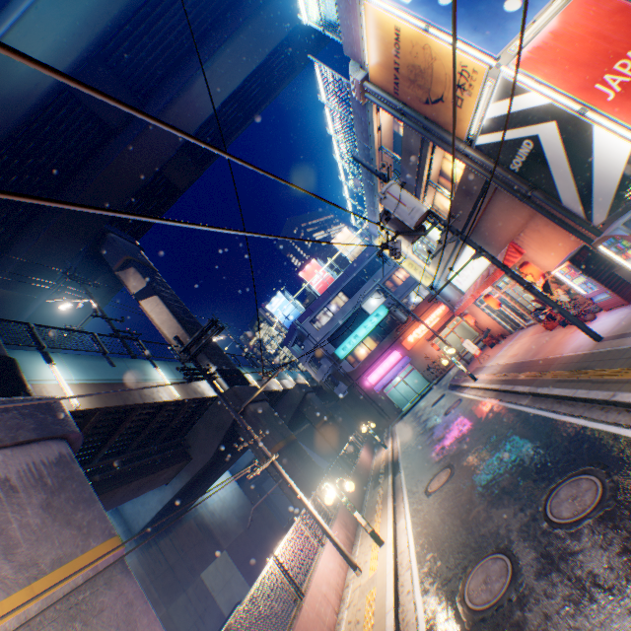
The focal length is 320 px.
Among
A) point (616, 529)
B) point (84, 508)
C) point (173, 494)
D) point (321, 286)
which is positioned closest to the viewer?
point (616, 529)

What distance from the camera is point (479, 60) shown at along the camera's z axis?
7.93 m

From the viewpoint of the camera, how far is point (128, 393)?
40.8ft

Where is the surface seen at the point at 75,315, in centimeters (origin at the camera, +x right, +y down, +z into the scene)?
(-1879, 4, 2469)

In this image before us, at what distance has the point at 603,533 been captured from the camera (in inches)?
175

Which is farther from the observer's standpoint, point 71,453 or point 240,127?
point 240,127

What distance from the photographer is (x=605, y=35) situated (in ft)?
24.1

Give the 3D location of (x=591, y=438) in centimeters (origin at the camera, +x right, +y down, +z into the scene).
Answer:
(552, 246, 632)

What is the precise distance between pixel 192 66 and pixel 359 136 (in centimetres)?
1267

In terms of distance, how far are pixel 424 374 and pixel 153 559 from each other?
89.9ft

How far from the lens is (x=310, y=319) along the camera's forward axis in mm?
37656

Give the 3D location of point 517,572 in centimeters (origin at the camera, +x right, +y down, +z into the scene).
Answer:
(327, 417, 512)

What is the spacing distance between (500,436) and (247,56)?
2596 cm

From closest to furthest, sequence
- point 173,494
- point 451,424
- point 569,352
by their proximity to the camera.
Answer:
point 569,352 < point 451,424 < point 173,494

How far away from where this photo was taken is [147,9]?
17203mm

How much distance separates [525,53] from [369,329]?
29190mm

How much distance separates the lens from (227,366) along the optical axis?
20781 millimetres

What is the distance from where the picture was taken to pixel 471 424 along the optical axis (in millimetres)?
12859

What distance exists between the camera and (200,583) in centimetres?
1869

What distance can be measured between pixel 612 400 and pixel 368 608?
706 centimetres

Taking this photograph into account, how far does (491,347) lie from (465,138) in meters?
15.9

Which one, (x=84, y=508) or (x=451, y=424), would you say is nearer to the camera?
(x=84, y=508)

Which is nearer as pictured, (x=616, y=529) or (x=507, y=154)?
(x=616, y=529)
